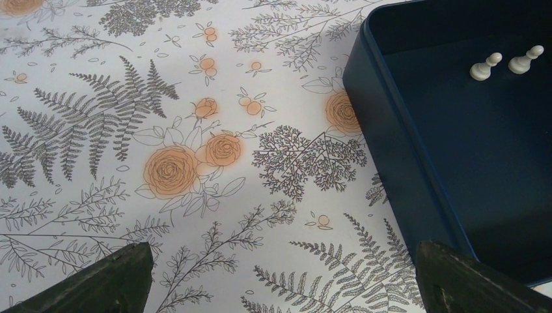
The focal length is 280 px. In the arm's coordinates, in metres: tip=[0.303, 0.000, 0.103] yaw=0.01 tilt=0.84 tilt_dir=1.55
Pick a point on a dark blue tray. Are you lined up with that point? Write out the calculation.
Dark blue tray: pixel (457, 130)
Where the gripper would land, going straight down: (278, 266)
Error right in the image ~ 0.143 m
Error up in the image ~ 0.099 m
Image right, in the arm's axes = (cos(yaw), sin(yaw)) = (cos(0.01), sin(0.01)) = (1.000, 0.010)
Image up, in the arm's axes = (-sin(yaw), cos(yaw)) = (-0.010, 1.000)
Move = error right * image right + error up * image up = 0.143 * (1.000, 0.010) + 0.099 * (-0.010, 1.000) = (0.142, 0.100) m
New position = tip + move = (0.303, 0.000) + (0.142, 0.100) = (0.445, 0.100) m
Length of the move = sqrt(0.142**2 + 0.100**2) = 0.174 m
Lined up (within 0.02 m)? 0.174 >= 0.02, so no
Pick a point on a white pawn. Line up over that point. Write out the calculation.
White pawn: pixel (480, 71)
Where the gripper would land, going straight down: (278, 266)
Error right in the image ~ 0.173 m
Error up in the image ~ 0.151 m
Image right, in the arm's axes = (cos(yaw), sin(yaw)) = (cos(0.01), sin(0.01)) = (1.000, 0.010)
Image up, in the arm's axes = (-sin(yaw), cos(yaw)) = (-0.010, 1.000)
Move = error right * image right + error up * image up = 0.173 * (1.000, 0.010) + 0.151 * (-0.010, 1.000) = (0.171, 0.153) m
New position = tip + move = (0.303, 0.000) + (0.171, 0.153) = (0.474, 0.153) m
Length of the move = sqrt(0.171**2 + 0.153**2) = 0.229 m
Already lined up (within 0.02 m)? 0.229 >= 0.02, so no
